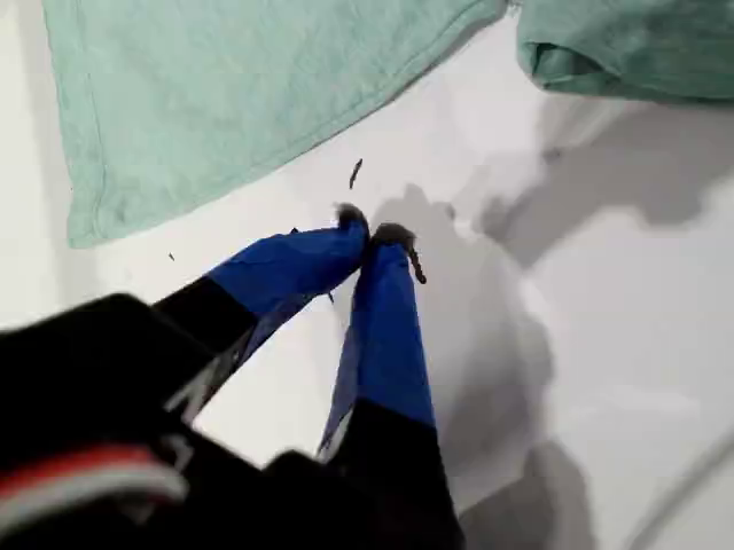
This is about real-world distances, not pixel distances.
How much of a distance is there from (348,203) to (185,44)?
4.24 inches

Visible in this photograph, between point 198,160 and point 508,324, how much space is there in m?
0.153

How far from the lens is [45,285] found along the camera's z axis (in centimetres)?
30.7

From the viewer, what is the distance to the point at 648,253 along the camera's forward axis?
0.178 meters

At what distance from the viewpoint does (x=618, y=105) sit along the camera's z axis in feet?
0.583

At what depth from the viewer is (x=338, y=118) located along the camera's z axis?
0.722 feet

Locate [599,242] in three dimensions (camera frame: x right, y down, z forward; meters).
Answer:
(0.077, -0.011, 0.183)

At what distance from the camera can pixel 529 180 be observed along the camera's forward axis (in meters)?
0.191

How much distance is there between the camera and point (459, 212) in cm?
20.3

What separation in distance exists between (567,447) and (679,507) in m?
0.037

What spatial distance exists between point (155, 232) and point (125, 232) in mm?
20

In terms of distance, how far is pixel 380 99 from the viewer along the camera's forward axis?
0.211 meters

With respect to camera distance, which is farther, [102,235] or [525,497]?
[102,235]

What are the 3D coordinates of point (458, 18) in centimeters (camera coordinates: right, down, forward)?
(3.3, -8.8, 19.4)

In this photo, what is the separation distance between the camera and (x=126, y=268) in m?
0.281

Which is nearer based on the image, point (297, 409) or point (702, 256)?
point (702, 256)

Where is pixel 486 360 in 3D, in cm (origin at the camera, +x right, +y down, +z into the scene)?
(4.5, 3.0, 20.3)

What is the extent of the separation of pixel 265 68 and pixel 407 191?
8.1 cm

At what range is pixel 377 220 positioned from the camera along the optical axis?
21.8cm

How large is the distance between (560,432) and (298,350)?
0.108 meters
